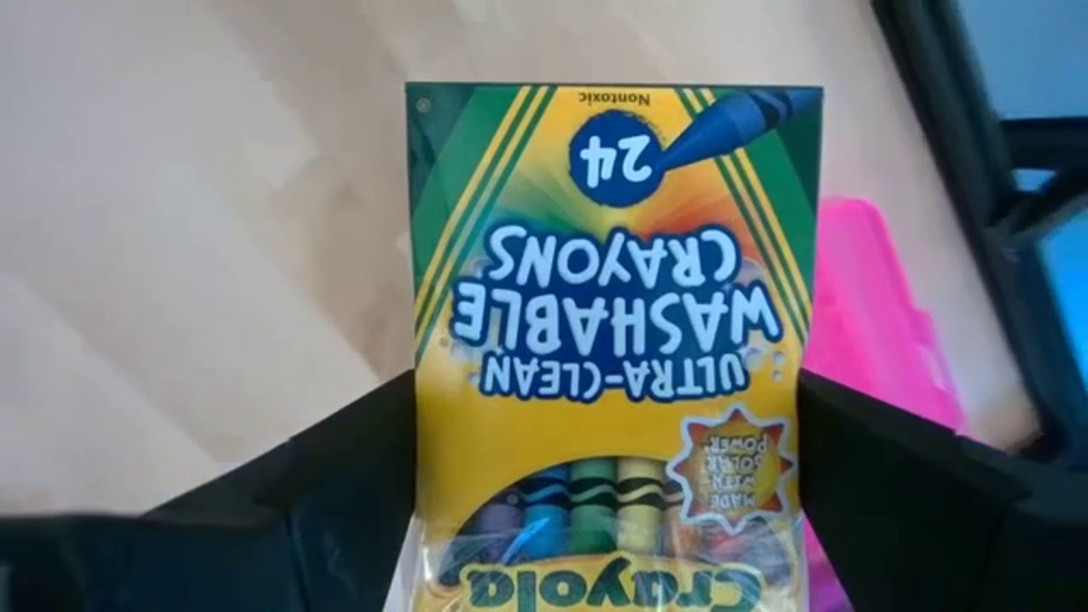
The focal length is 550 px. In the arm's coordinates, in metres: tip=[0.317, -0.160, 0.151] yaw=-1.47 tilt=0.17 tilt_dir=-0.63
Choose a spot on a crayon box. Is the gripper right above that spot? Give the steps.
Crayon box: at (606, 323)
Going straight down, the gripper lands at: (592, 400)
Offset right in the image ≈ -0.003 m
Offset up in the image ≈ 0.021 m
Image right, in the arm's axes = (cos(yaw), sin(yaw)) = (cos(-1.47), sin(-1.47)) = (0.101, -0.995)
Image up, in the arm's axes = (-sin(yaw), cos(yaw)) = (0.995, 0.101)
Move = offset right × image right + offset up × image up = -0.003 × (0.101, -0.995) + 0.021 × (0.995, 0.101) = (0.021, 0.005) m
Goal = tip + move = (0.317, -0.160) + (0.021, 0.005) = (0.338, -0.155) m
Distance to move = √(0.021² + 0.005²) = 0.022 m
Lined up (within 0.02 m)? 0.022 ≥ 0.02, so no
